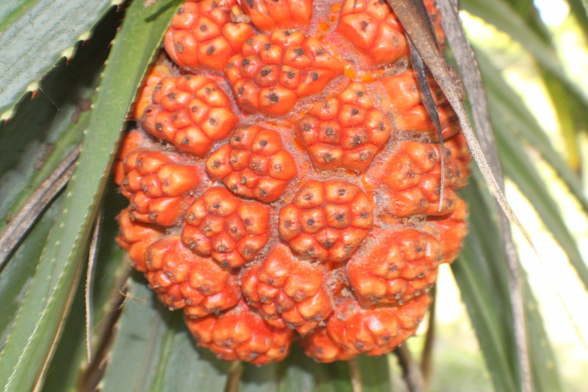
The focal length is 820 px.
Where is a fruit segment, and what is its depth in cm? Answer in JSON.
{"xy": [365, 330], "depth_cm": 38.7}
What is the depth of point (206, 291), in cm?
38.0
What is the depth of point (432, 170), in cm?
37.3
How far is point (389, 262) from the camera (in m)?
0.370
